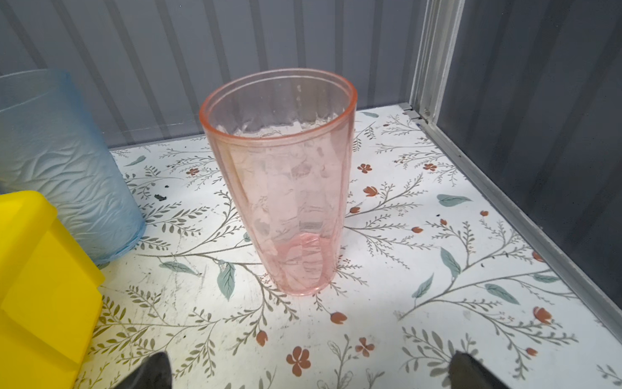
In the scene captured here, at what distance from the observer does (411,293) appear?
0.709ft

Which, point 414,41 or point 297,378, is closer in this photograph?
point 297,378

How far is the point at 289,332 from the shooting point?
20.1 cm

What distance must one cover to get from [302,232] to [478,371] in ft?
0.345

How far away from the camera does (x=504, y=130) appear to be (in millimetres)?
342

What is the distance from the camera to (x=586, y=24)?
24.5 centimetres

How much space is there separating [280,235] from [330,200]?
0.118ft

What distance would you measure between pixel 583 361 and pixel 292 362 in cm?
18.7

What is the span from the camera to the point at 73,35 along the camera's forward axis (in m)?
0.362

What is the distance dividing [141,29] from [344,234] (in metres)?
0.354

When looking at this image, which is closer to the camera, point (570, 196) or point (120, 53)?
point (570, 196)

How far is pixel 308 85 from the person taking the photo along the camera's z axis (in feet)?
0.582

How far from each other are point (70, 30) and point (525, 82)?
535 millimetres

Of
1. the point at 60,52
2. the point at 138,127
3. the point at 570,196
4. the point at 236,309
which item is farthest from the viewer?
the point at 138,127

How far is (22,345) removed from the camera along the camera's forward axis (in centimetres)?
14.7

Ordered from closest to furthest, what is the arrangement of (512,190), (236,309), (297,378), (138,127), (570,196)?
(297,378) → (236,309) → (570,196) → (512,190) → (138,127)

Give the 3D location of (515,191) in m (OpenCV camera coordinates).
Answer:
(0.246, -0.002, 0.337)

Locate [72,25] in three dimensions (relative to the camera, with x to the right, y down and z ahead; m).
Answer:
(-0.291, -0.193, 0.356)

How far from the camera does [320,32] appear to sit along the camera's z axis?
16.10 inches

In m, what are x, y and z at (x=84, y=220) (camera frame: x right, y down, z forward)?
(-0.184, 0.020, 0.230)

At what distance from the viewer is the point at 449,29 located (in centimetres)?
40.9

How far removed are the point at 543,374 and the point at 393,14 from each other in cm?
42.1
